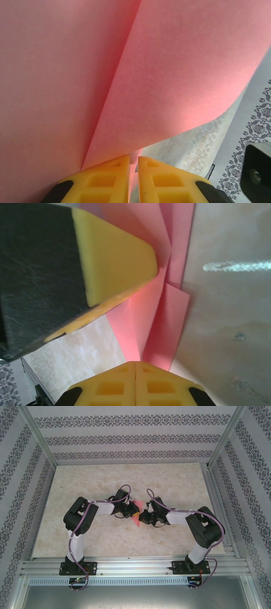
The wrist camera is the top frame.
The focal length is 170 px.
Looking at the surface at <114, 109> and the surface at <205, 161>, the one further back is the surface at <205, 161>.
The range from the camera to the surface at <113, 128> is 0.08 meters.
The surface at <124, 97> sits 0.08 meters from the camera.
